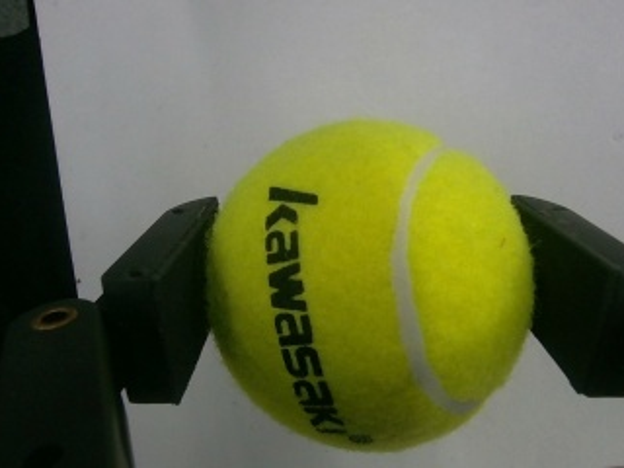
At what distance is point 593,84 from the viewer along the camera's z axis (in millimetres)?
184

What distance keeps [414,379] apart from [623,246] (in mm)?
47

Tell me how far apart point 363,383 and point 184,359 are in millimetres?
34

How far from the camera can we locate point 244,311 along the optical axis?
0.078m

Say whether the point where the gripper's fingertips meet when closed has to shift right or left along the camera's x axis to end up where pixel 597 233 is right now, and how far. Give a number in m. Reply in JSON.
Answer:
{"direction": "right", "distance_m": 0.042}

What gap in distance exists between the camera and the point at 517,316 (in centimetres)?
7.7

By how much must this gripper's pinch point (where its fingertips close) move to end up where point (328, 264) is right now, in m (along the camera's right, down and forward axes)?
(-0.012, -0.001, -0.042)

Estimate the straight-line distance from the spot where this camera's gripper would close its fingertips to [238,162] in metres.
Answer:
0.102

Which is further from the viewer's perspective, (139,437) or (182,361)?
(139,437)

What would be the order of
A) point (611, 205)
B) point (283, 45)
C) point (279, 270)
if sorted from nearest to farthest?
point (279, 270) < point (611, 205) < point (283, 45)

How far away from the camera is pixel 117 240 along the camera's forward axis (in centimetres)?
19.3

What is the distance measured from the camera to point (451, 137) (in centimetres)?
18.6

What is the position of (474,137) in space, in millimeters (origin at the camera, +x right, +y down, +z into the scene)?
(73, -43, 185)

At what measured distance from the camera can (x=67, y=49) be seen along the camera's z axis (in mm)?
212

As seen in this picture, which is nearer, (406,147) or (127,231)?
(406,147)

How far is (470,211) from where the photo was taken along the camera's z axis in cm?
7.4

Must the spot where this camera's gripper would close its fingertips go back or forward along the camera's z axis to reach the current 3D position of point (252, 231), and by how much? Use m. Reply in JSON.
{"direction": "back", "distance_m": 0.035}

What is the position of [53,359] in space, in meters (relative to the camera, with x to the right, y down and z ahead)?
(-0.037, 0.018, 0.062)

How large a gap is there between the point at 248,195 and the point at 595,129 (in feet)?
0.571

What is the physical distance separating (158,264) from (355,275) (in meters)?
0.034

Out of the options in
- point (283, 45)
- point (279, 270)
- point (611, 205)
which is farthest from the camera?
point (283, 45)

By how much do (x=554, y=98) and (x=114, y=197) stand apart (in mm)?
204

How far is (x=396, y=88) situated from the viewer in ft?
0.629

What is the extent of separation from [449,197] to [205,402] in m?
0.147

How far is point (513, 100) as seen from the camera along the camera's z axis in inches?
7.32

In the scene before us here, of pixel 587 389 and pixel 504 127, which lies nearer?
pixel 587 389

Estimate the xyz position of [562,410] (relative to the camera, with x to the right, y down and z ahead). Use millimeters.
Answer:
(101, 71, 164)
